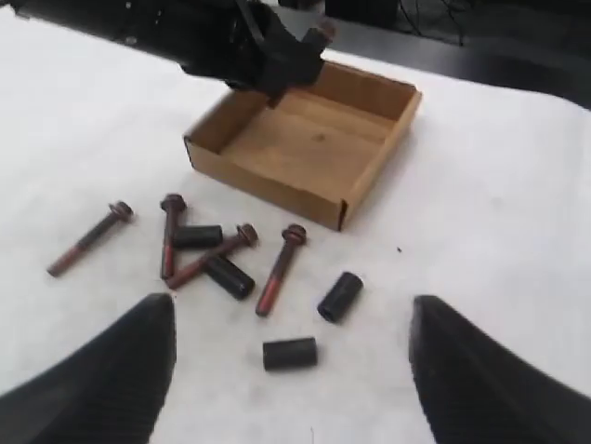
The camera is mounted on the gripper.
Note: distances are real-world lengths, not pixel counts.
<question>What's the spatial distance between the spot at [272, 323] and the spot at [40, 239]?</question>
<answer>Looks like 19.4 cm.</answer>
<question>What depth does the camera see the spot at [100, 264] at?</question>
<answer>Depth: 34.1 cm.</answer>
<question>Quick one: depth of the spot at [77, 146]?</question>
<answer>It's roughly 41.9 cm from the lens.</answer>
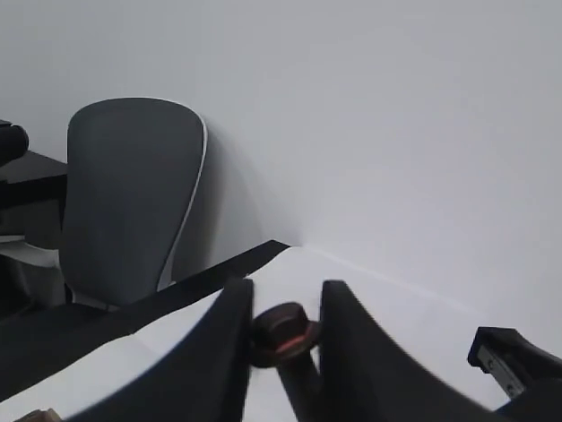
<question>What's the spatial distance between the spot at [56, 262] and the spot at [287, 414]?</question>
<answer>Looks like 92.4 cm.</answer>
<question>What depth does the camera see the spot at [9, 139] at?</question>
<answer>Depth: 90.5 cm.</answer>
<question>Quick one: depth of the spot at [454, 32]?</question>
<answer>It's roughly 60.0 cm from the lens.</answer>
